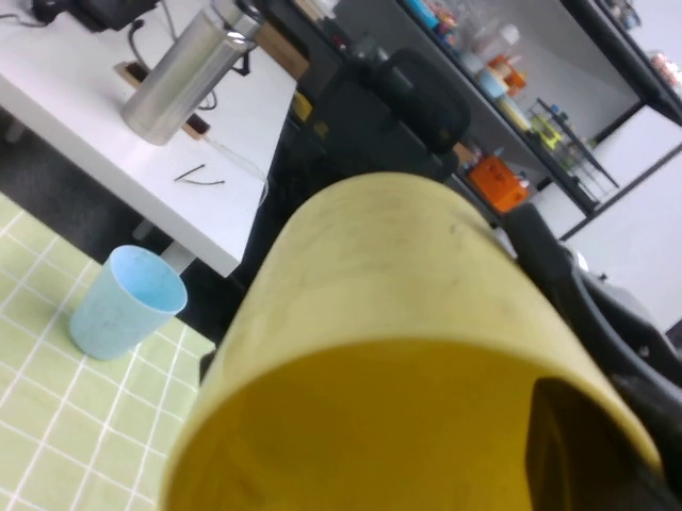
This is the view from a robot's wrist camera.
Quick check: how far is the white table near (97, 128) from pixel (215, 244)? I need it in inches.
Roughly 10.3 inches.
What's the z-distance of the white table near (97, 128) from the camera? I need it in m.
Roughly 1.037 meters.
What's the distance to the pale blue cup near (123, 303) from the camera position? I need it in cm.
Roughly 70.9 centimeters.
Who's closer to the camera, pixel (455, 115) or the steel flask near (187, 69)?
The steel flask near (187, 69).
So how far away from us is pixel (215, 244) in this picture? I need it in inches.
Roughly 41.4 inches.
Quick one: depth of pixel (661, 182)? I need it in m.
Roughly 3.195 meters.
